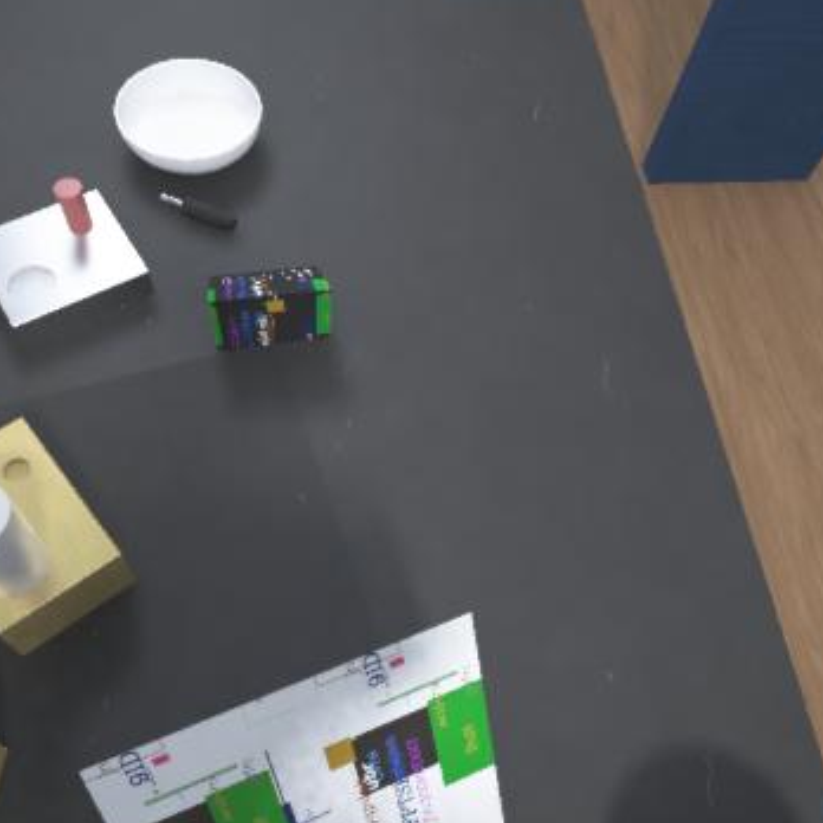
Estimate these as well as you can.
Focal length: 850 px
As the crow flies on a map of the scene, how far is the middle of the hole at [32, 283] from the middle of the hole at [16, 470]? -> 4.2 inches
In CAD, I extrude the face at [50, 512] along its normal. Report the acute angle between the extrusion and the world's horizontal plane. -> 90°
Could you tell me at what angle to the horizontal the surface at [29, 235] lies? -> 0°
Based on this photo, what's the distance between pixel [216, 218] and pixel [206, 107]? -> 3.4 inches
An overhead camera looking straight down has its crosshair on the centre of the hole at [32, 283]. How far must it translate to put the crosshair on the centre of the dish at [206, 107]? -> 5.2 inches
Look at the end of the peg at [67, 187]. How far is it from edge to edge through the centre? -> 0.5 inches
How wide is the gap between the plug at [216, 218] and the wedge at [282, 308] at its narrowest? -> 1.0 inches
